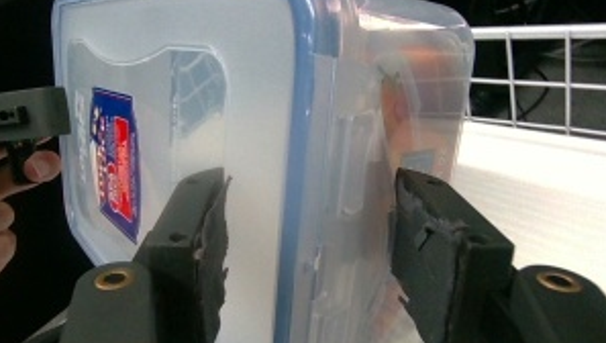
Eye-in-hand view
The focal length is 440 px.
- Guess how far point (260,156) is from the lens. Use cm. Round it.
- Roughly 9 cm
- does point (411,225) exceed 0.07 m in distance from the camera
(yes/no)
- Yes
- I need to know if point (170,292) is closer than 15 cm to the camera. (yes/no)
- Yes
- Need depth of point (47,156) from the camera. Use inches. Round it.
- Roughly 10 in
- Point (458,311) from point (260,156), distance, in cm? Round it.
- Roughly 5 cm
